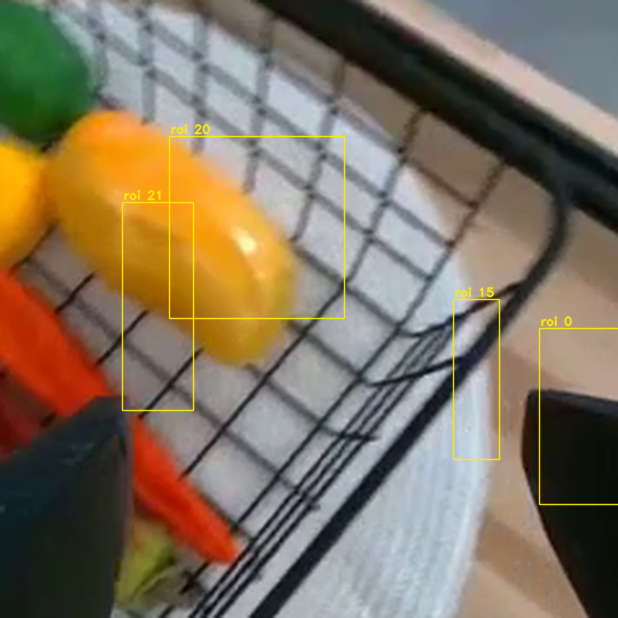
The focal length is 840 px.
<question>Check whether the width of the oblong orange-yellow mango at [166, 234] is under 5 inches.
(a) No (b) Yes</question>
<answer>b</answer>
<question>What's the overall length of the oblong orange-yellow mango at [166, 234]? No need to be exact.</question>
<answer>4 inches.</answer>
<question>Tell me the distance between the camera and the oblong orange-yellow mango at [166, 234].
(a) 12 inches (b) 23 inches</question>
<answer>a</answer>
